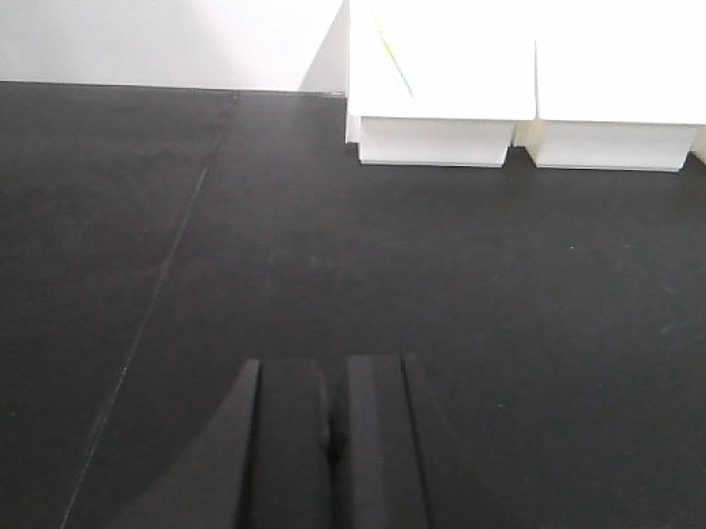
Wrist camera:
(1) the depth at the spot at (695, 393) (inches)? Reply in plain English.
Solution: From where the picture was taken, the spot at (695, 393) is about 14.3 inches away.
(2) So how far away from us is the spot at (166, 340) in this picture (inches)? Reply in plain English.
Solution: The picture puts the spot at (166, 340) at a depth of 14.9 inches.
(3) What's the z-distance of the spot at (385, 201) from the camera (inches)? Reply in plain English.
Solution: The z-distance from the camera to the spot at (385, 201) is 21.1 inches.
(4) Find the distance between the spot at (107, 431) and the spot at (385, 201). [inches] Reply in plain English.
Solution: distance from the spot at (107, 431) to the spot at (385, 201) is roughly 11.4 inches
